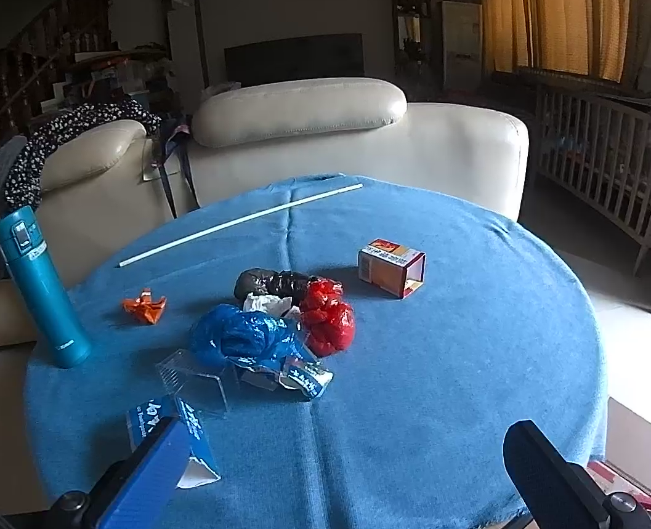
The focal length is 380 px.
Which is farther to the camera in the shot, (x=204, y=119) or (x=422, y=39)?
(x=422, y=39)

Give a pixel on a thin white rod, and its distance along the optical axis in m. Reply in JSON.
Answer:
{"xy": [241, 220], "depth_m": 0.773}

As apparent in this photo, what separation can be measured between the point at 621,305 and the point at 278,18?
4.546 m

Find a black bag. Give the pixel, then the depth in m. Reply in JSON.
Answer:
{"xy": [270, 281], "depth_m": 0.480}

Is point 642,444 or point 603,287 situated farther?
point 603,287

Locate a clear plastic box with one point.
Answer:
[193, 380]

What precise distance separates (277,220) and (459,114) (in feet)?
1.827

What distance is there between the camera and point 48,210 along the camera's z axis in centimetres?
90.5

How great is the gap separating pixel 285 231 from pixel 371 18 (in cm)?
449.6

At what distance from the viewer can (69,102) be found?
2571 mm

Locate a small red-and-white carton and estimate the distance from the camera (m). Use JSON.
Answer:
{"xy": [392, 266], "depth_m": 0.494}

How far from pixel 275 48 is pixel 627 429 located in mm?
4778

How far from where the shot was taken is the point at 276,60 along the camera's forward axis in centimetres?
411.5

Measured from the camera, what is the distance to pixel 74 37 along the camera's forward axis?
289.2cm

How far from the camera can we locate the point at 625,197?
1.537 metres

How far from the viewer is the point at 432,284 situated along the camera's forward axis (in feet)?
1.716

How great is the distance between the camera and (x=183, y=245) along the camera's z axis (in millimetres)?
708

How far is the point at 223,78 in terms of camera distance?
422.7 cm

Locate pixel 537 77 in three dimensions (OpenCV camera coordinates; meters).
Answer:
(1.361, -1.280, 1.997)

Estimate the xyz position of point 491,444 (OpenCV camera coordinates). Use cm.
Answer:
(15.1, 16.2, 29.3)

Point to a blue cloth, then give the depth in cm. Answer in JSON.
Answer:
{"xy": [430, 367], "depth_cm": 38.7}

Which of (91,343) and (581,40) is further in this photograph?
(581,40)

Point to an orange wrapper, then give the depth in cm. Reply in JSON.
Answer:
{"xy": [145, 306], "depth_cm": 49.8}
